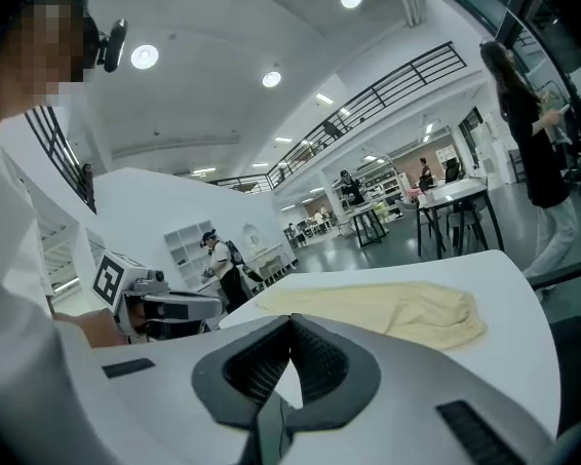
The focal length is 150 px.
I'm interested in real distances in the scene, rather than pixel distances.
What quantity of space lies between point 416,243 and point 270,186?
5.777m

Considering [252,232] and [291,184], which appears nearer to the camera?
[252,232]

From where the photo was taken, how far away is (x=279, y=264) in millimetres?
3971

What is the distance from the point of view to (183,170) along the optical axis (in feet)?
21.833

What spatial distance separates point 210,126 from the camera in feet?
17.374

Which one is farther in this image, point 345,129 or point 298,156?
point 298,156

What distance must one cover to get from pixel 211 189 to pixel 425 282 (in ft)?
13.116

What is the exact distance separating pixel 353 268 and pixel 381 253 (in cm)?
60.4

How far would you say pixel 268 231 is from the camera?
4.325 metres

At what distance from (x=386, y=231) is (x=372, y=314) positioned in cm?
361.1

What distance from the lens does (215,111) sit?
15.182ft

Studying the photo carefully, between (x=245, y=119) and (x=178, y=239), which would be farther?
(x=245, y=119)

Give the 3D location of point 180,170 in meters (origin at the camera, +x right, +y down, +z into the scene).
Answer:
(-5.470, -3.092, 6.541)

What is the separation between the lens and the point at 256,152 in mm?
7251

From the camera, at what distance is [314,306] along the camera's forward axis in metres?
0.577

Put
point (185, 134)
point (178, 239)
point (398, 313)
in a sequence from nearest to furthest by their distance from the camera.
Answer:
point (398, 313)
point (178, 239)
point (185, 134)

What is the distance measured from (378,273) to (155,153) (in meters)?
7.852

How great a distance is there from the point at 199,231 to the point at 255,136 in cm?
595.9

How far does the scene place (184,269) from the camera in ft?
8.177

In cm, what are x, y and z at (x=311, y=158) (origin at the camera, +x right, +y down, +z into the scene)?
(71.4, -253.1, 502.4)

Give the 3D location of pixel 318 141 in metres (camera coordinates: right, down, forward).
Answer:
(1.013, -3.313, 5.147)

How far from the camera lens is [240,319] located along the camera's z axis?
0.730 metres

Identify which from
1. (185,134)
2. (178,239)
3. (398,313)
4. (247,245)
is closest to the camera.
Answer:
(398,313)
